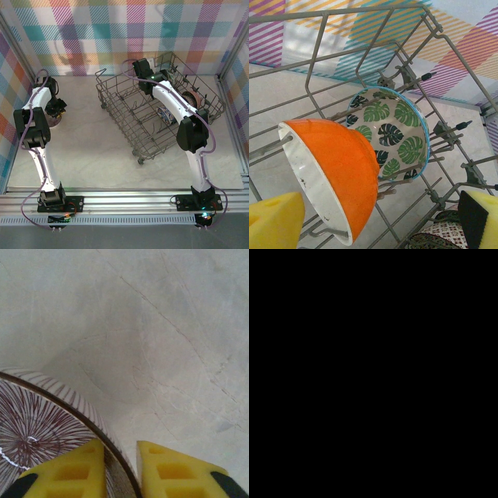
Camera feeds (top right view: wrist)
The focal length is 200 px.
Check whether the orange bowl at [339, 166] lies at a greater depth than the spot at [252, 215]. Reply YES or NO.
YES

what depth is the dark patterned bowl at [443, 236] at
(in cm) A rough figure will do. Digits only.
22

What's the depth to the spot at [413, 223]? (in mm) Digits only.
282

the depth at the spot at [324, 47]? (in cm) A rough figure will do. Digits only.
32

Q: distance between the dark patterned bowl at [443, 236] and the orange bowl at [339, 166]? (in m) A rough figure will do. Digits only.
0.16

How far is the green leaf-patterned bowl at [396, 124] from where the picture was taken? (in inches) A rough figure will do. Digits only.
11

